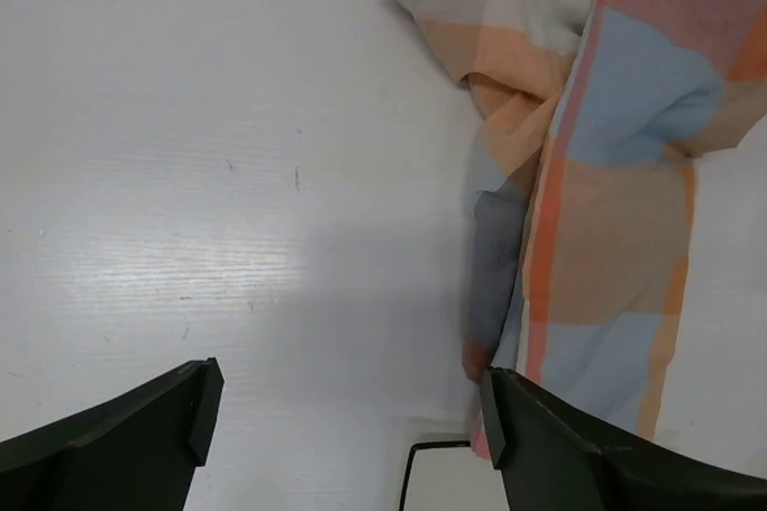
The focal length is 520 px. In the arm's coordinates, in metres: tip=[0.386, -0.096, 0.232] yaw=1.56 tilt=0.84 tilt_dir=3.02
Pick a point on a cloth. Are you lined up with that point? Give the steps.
Cloth: at (601, 97)
Going straight down, the gripper lands at: (324, 328)
Gap right in the picture ≈ 0.159 m
Gap up in the picture ≈ 0.141 m
Picture right, in the arm's axes = (cos(yaw), sin(yaw)) = (cos(1.56), sin(1.56)) = (0.011, 1.000)
Picture up, in the arm's axes = (-sin(yaw), cos(yaw)) = (-1.000, 0.011)
Move = gap right × picture right + gap up × picture up = 0.159 × (0.011, 1.000) + 0.141 × (-1.000, 0.011) = (-0.139, 0.161) m
Target = tip + move = (0.386, -0.096) + (-0.139, 0.161) = (0.247, 0.065) m
Length of the move = √((-0.139)² + 0.161²) = 0.213 m
Lined up (within 0.02 m)? 0.213 ≥ 0.02, so no
